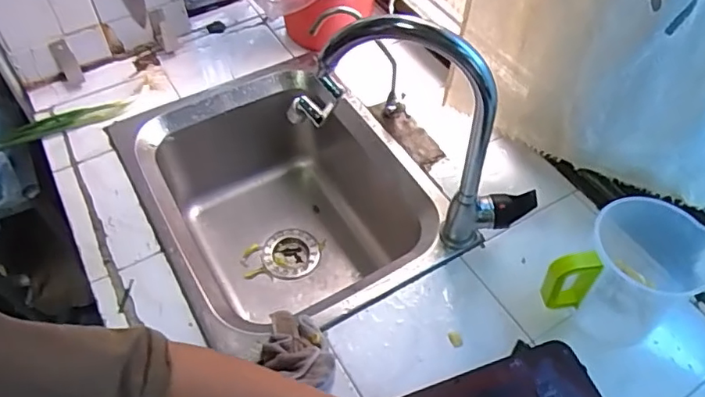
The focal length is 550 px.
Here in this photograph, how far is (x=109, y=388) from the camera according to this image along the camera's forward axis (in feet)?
1.19

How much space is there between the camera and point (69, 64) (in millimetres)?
935

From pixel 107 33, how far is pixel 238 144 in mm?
295

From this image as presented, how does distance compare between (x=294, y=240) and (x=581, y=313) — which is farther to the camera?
(x=294, y=240)

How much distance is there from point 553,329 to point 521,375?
94 millimetres

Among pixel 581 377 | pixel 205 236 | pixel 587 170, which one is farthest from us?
pixel 205 236

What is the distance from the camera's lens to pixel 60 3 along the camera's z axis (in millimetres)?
884

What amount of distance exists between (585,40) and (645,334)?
377mm

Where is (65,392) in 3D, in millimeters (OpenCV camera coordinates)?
(-174, 118, 334)

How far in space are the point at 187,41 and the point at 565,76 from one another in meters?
0.68

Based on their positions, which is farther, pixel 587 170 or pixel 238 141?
pixel 238 141

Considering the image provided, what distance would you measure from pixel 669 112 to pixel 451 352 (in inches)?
14.90

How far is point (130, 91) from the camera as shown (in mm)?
946

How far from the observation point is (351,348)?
2.265 feet

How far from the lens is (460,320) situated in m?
0.71

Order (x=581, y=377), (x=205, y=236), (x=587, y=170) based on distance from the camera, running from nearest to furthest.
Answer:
1. (x=581, y=377)
2. (x=587, y=170)
3. (x=205, y=236)

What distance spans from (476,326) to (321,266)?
1.161 ft

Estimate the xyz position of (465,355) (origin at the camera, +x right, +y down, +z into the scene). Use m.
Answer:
(0.139, 0.194, 0.678)

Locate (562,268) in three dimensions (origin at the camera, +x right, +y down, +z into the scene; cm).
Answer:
(24.2, 8.1, 63.7)

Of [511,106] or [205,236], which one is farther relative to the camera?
[205,236]

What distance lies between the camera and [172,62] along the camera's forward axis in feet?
3.32

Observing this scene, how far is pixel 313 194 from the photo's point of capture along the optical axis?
107.8cm

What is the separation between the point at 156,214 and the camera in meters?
0.81
